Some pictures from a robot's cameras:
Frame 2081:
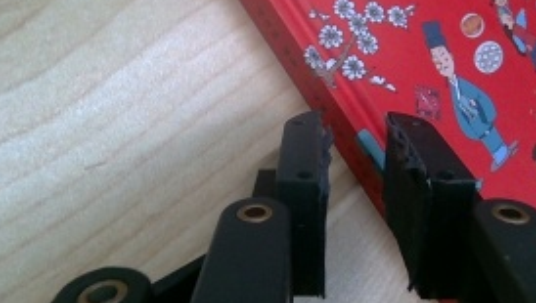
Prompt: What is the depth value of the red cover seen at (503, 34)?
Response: 5.6in

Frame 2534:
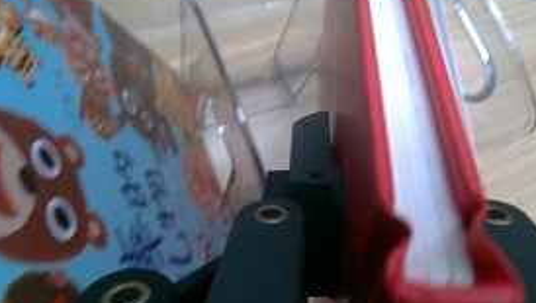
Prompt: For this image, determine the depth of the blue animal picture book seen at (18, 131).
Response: 4.8in

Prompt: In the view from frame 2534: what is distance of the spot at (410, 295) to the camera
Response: 2.0in

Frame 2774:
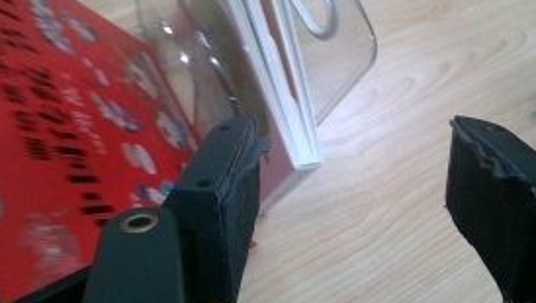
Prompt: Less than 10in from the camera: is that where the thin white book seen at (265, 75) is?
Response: yes

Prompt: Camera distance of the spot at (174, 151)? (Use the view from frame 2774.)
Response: 10.8in

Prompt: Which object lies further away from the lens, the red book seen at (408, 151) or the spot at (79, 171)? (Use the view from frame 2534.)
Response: the spot at (79, 171)

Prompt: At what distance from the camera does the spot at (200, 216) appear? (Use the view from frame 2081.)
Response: 3.9in

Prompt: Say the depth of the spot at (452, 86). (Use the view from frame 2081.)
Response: 4.7in

